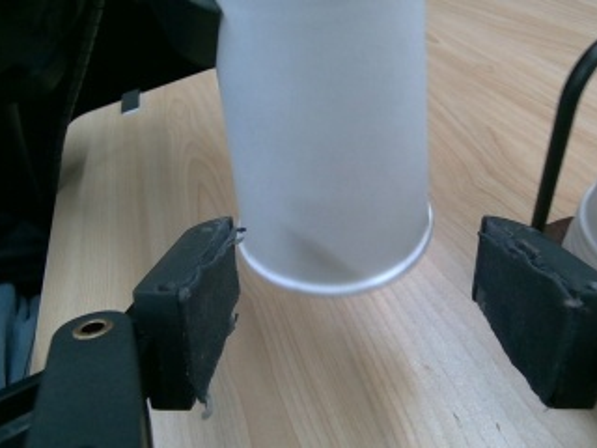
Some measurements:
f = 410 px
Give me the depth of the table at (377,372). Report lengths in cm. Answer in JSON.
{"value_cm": 20.0}
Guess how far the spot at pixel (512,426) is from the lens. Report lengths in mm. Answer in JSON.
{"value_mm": 170}
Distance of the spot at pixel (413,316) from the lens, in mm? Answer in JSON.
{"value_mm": 216}
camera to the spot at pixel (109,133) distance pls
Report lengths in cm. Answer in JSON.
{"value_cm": 43.4}
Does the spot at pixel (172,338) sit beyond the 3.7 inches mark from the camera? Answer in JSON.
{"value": false}
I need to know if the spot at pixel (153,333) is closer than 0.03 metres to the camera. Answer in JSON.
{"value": false}
